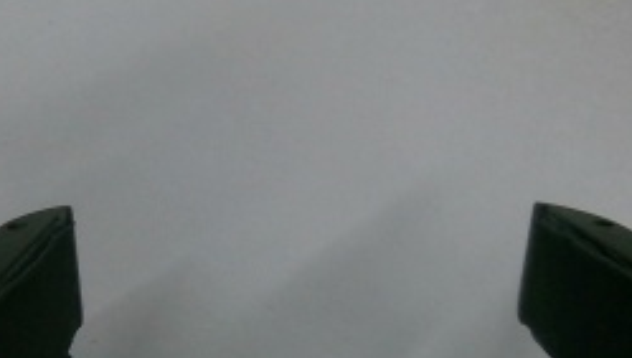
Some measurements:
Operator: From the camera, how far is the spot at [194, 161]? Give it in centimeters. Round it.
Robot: 14 centimeters
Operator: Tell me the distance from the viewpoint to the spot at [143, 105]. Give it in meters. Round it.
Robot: 0.14 meters
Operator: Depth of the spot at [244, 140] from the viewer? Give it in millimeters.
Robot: 142 millimeters
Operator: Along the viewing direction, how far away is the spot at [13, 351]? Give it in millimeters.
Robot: 68 millimeters
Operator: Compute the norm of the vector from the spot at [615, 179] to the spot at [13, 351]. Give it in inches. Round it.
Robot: 6 inches
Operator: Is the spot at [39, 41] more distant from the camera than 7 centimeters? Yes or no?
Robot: Yes
